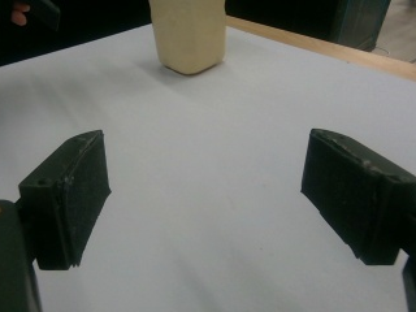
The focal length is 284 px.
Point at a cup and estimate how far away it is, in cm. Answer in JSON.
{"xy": [190, 34], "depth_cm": 36.4}
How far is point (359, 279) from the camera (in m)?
0.169
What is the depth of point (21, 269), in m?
0.052
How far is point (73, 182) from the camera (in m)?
0.076
